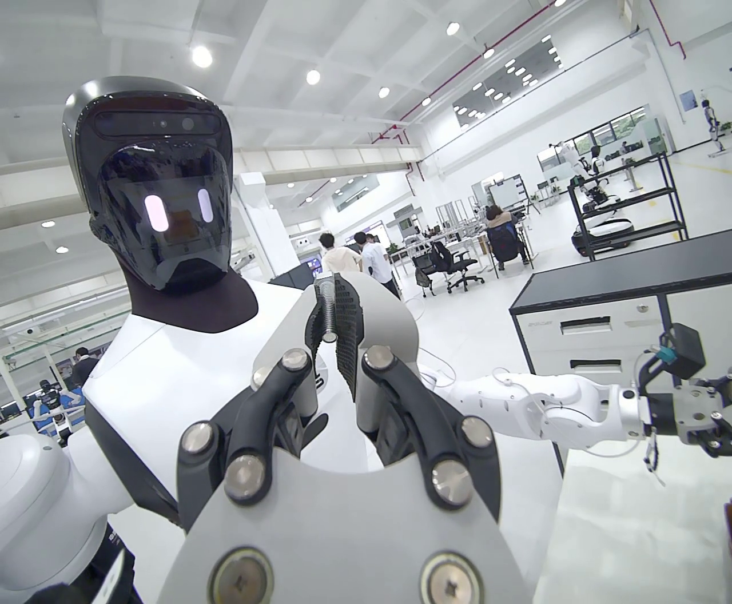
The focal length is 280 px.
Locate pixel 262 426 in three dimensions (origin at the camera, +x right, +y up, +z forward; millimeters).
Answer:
(-22, -34, 68)

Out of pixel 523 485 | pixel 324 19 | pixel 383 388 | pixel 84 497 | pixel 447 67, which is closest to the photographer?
pixel 383 388

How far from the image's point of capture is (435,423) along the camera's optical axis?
0.224 ft

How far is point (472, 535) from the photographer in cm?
4.9

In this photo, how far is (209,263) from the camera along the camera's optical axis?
34.7 cm

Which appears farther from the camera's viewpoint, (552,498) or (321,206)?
(321,206)

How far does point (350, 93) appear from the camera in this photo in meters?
4.914

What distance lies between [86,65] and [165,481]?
4.512 m

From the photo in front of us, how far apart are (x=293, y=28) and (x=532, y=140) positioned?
178.96 inches

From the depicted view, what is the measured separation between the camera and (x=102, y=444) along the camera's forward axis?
0.245 metres

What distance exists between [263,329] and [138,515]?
8.597ft

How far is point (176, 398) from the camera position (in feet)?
0.846

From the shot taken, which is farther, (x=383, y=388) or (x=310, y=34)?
(x=310, y=34)

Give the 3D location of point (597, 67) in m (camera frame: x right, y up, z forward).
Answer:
(4.254, 3.844, 4.091)

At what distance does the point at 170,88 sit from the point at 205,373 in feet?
0.935

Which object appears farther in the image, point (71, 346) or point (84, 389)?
point (71, 346)

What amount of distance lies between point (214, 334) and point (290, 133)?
582.0cm

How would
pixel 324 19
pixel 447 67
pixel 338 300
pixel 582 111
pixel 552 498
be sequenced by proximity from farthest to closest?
pixel 447 67, pixel 582 111, pixel 324 19, pixel 552 498, pixel 338 300

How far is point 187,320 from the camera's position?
316 millimetres

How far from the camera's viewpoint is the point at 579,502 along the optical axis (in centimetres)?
45.6

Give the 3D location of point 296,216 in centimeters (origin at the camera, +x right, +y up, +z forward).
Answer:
(-126.1, 176.3, 639.0)

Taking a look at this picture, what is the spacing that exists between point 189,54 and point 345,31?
7.096 ft

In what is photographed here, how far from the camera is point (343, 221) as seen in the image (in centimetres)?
652.4
